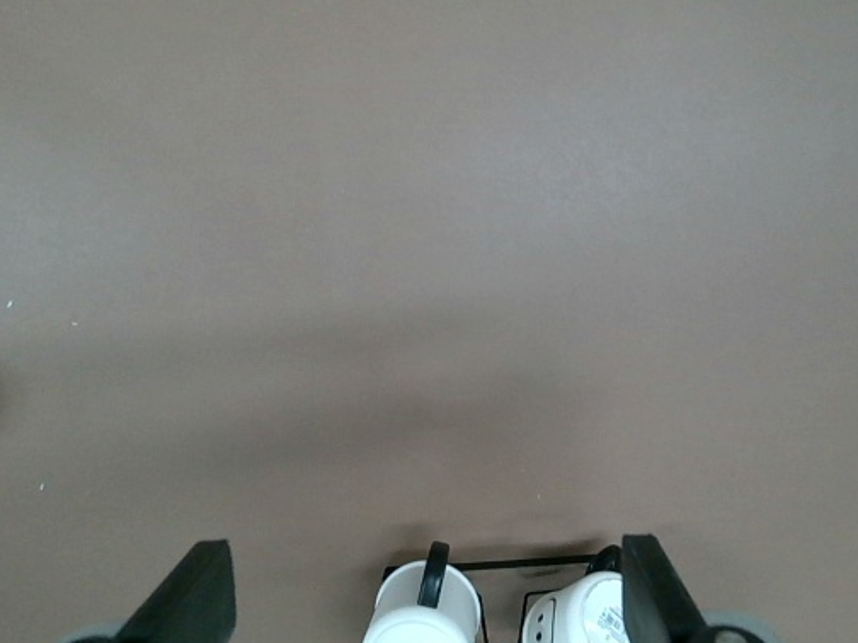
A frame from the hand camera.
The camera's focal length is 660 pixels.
Is the cup seen at (x=424, y=625) less than 290 mm from where the fingers end?
A) Yes
B) No
Answer:
B) No
